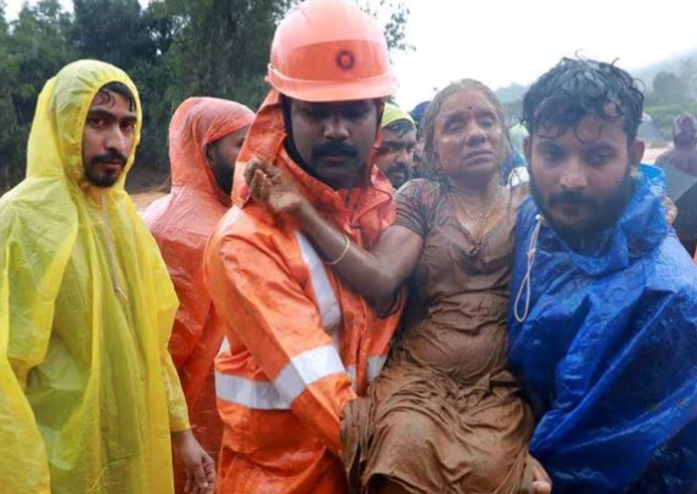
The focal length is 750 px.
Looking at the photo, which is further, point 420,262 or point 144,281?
point 144,281

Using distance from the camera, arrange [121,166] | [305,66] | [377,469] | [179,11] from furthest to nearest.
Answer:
[179,11], [121,166], [305,66], [377,469]

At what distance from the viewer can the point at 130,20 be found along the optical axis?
25.5 metres

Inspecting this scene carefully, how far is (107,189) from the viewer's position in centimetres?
258

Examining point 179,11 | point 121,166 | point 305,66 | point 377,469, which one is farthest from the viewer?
point 179,11

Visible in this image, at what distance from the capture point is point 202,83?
21.5m

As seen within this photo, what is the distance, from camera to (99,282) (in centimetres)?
239

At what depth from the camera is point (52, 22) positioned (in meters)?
27.3

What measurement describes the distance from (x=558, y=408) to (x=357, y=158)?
0.82 metres

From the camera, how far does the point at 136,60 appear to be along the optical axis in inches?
1003

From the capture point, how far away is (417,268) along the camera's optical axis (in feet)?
6.91

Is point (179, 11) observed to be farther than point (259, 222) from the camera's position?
Yes

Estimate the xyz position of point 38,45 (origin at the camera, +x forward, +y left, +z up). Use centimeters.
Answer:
(2366, 987, 641)

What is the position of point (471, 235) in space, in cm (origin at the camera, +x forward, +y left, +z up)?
(213, -35, 3)

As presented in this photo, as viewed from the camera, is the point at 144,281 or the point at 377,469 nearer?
the point at 377,469

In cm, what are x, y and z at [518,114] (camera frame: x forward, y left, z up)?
(226, -51, 40)

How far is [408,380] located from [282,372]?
1.02 ft

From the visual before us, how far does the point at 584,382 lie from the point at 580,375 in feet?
0.06

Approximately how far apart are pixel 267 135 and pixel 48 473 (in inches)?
44.7

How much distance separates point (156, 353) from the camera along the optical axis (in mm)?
2613

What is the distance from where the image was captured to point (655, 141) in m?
28.1

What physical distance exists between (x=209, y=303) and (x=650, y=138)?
2655cm

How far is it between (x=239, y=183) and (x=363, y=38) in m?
0.52
